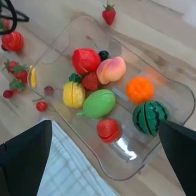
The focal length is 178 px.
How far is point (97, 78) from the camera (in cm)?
35.9
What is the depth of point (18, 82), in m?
0.440
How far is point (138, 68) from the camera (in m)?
0.376
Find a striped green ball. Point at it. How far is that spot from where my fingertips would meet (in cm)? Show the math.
Where the fingertips would meet: at (111, 127), depth ≈ 10.9 cm
Striped green ball: at (149, 117), depth ≈ 28.9 cm
Ahead = object depth − fingertip depth = 28.9 − 10.9 = 18.0 cm
Right of the fingertips ≈ 8.0 cm
Down from the fingertips ≈ 1.5 cm
Total distance = √(ahead² + right² + down²) = √(18.0² + 8.0² + 1.5²) = 19.8 cm
